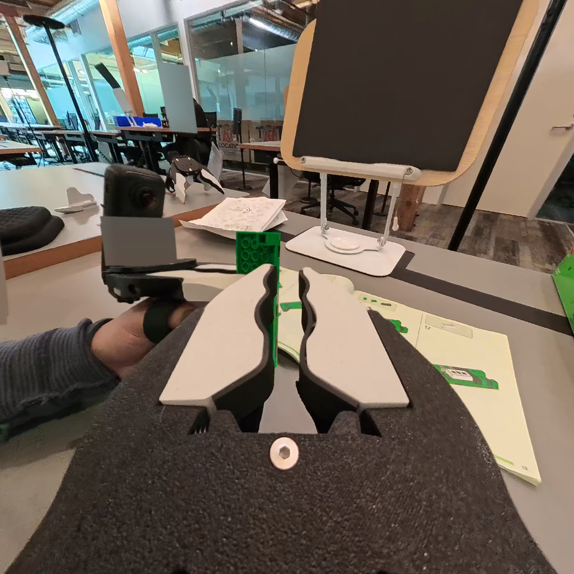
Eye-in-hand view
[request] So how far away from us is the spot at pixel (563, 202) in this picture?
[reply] 2.62 m.
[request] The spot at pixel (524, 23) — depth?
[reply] 0.29 m.
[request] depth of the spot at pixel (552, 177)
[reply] 2.54 m.
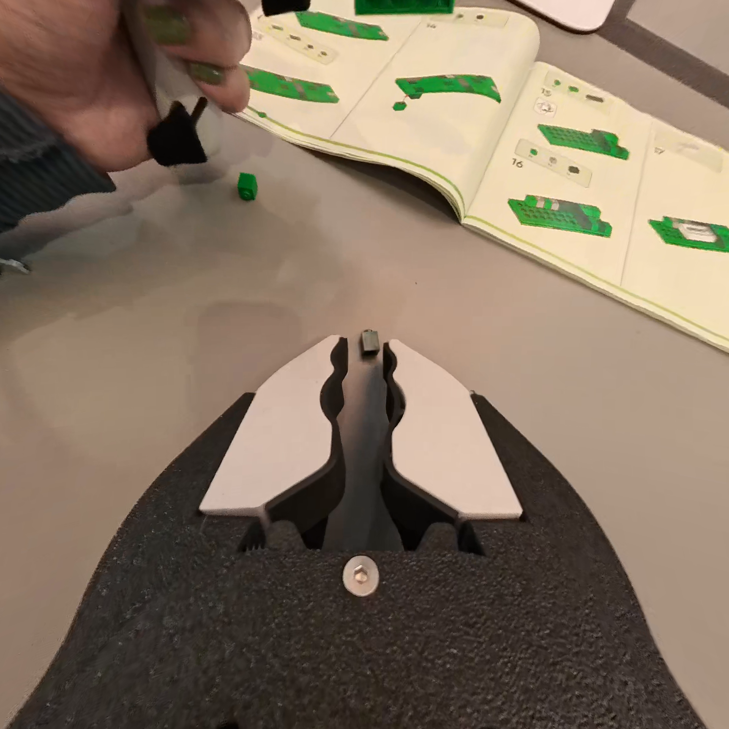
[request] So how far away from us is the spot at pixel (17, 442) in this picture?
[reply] 0.12 m.
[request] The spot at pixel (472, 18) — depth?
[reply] 0.22 m.
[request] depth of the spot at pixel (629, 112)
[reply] 0.23 m.
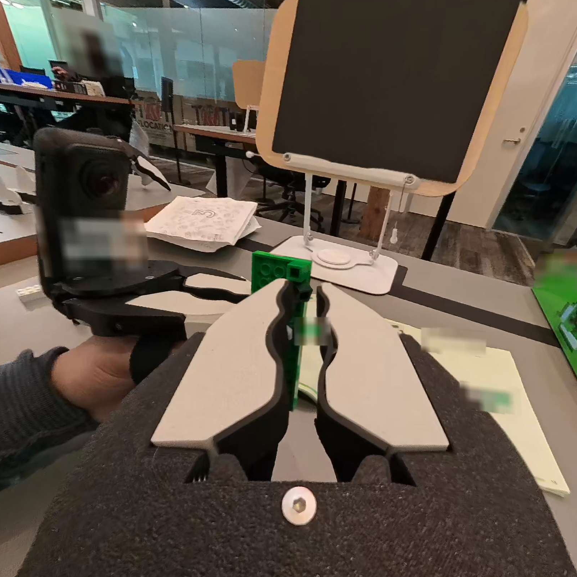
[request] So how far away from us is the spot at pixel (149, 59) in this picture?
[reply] 4.59 m.
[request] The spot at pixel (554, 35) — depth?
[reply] 2.52 m.
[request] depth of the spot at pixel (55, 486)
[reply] 0.19 m.
